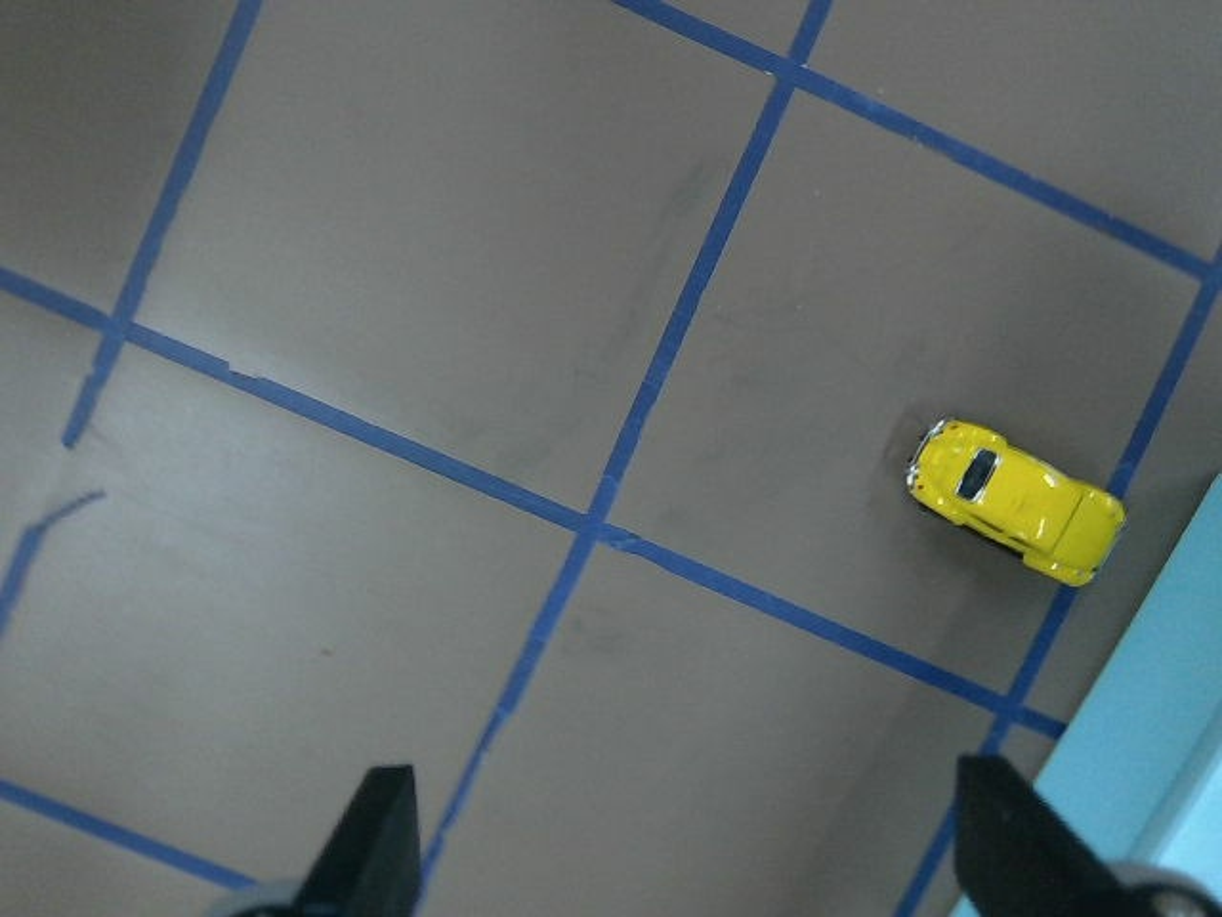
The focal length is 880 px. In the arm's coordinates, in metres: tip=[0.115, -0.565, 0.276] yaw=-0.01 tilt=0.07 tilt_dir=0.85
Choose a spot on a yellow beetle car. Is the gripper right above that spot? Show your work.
Yellow beetle car: pixel (969, 476)
Spot straight below the gripper: (617, 550)
Offset right in the picture ≈ 0.167 m
Offset up in the picture ≈ 0.036 m
Picture right, in the arm's axes = (cos(yaw), sin(yaw)) = (cos(-0.01), sin(-0.01)) = (1.000, -0.010)
Picture up, in the arm's axes = (-sin(yaw), cos(yaw)) = (0.010, 1.000)
Move = offset right × picture right + offset up × picture up = 0.167 × (1.000, -0.010) + 0.036 × (0.010, 1.000) = (0.167, 0.034) m
Target = tip + move = (0.115, -0.565) + (0.167, 0.034) = (0.282, -0.531) m
Length of the move = √(0.167² + 0.034²) = 0.170 m
Lined up (within 0.02 m)? 0.170 ≥ 0.02, so no
